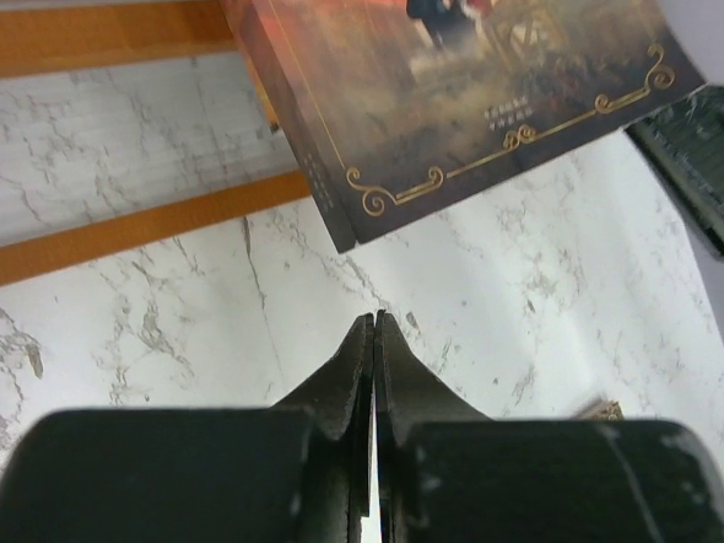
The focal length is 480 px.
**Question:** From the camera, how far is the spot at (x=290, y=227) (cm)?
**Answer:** 35.8 cm

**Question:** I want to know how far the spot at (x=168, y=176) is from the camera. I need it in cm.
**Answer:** 32.7 cm

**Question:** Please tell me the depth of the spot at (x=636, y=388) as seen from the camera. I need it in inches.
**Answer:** 18.9 in

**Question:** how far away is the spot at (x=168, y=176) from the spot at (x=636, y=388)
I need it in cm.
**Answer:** 47.7 cm

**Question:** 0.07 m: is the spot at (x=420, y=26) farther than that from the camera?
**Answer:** Yes

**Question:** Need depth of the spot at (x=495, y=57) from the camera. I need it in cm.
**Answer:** 17.0 cm

